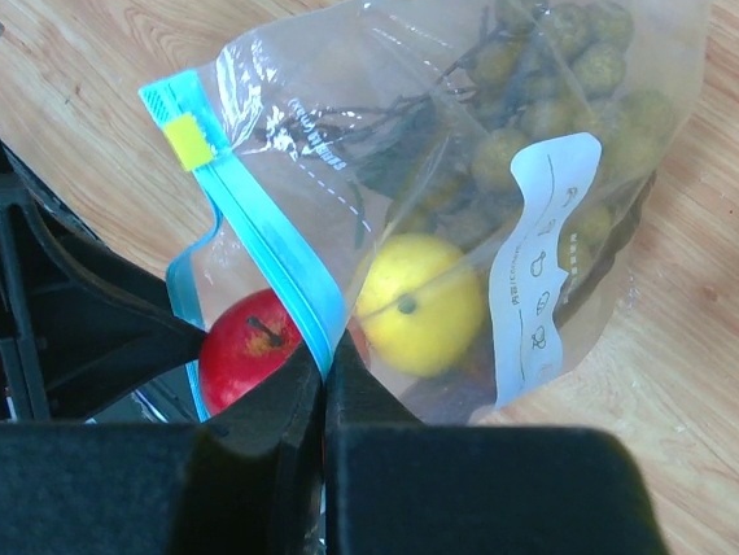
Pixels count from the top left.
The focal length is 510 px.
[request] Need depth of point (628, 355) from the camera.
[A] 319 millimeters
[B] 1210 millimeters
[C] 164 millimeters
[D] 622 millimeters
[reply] A
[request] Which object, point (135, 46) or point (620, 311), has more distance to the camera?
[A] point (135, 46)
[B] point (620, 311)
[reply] A
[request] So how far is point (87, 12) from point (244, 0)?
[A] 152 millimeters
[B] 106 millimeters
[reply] A
